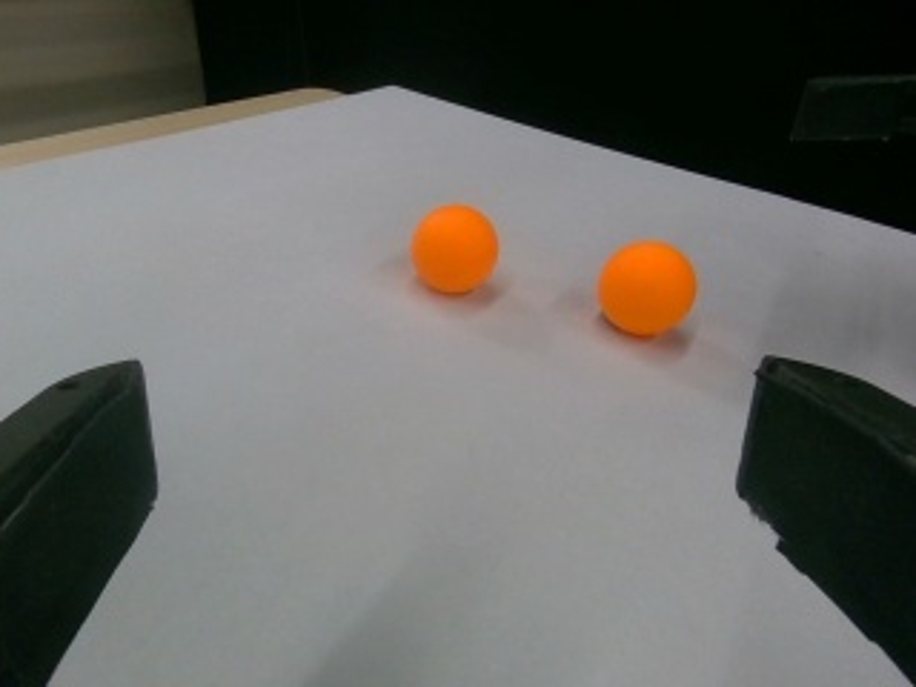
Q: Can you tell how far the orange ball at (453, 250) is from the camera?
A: 27.1 cm.
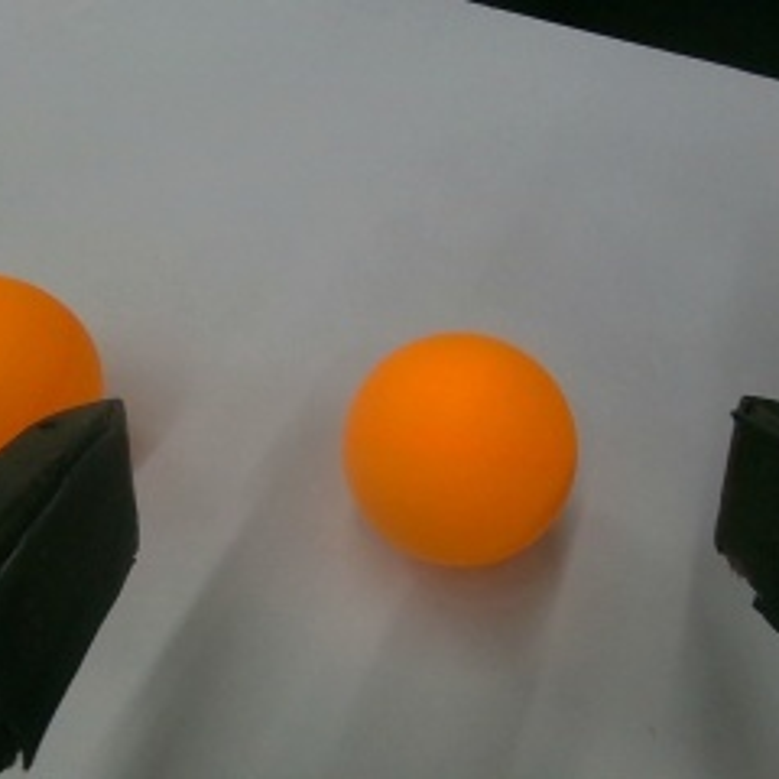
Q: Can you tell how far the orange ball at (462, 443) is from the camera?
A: 10.6 cm.
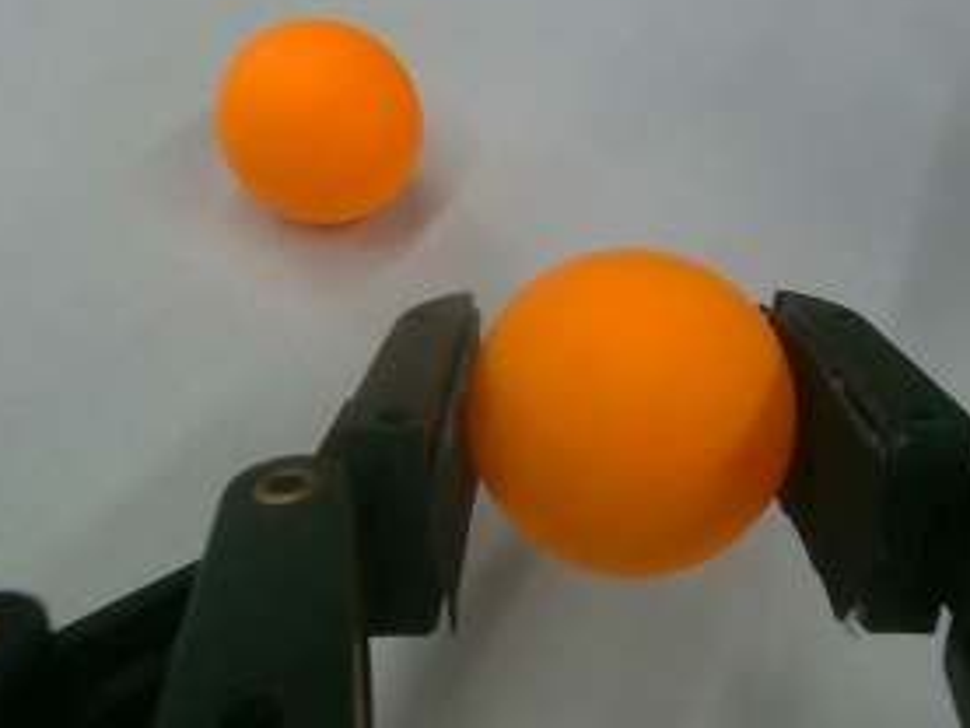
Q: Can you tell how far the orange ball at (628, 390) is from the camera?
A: 6.9 cm.
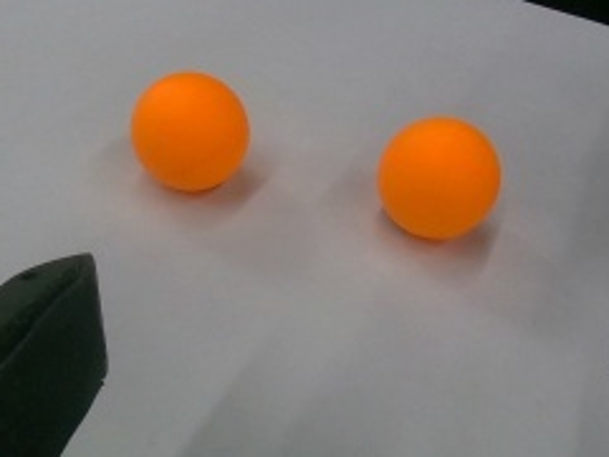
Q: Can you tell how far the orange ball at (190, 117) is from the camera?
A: 17.3 cm.
